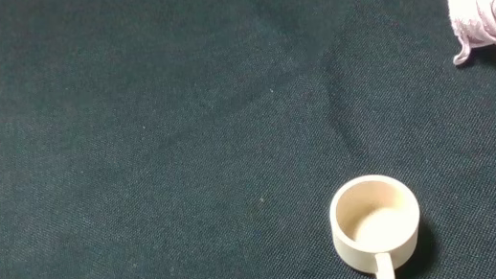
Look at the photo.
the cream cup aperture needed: 5.6 centimetres
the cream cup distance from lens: 39.9 centimetres
